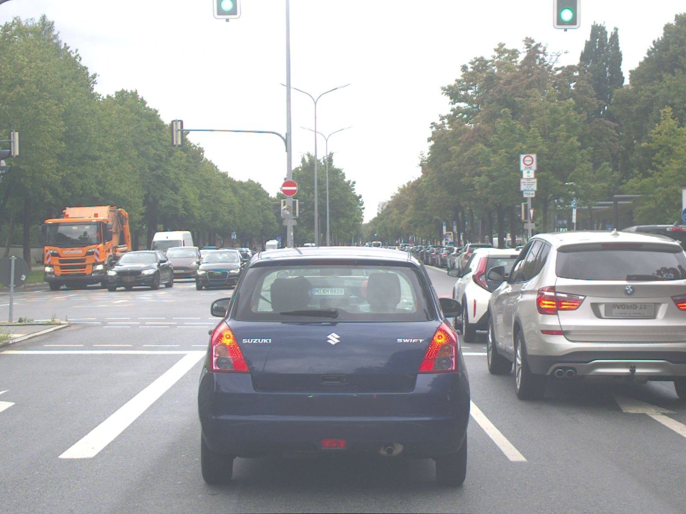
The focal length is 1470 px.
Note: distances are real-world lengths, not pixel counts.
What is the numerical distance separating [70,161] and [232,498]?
213ft

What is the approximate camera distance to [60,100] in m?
66.1

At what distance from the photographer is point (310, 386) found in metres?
8.50

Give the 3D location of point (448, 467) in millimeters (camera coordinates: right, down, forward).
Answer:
(618, 1229, 8635)

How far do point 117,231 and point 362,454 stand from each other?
50.8 meters

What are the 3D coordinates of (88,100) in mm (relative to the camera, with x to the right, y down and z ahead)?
(-12537, -7648, 72396)

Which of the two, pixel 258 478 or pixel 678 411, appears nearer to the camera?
pixel 258 478

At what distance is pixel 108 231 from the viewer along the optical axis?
5928 cm

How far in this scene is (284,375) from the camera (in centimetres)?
857

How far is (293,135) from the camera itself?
53.3 m

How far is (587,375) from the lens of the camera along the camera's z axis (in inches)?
536

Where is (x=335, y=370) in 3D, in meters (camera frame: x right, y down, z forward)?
(-0.05, 0.65, 8.52)

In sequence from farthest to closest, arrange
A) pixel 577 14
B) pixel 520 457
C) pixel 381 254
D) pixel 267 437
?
pixel 577 14 → pixel 520 457 → pixel 381 254 → pixel 267 437

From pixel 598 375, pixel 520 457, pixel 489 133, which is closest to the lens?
pixel 520 457

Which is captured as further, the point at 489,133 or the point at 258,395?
the point at 489,133

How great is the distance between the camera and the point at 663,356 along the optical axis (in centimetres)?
1330

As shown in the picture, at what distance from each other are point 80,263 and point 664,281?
4681 centimetres

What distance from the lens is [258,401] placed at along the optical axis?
852 cm

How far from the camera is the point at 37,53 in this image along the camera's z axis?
71.8 metres

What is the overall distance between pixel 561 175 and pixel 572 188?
968 millimetres

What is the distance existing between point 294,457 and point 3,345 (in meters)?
12.7

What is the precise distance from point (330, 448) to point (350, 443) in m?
0.12
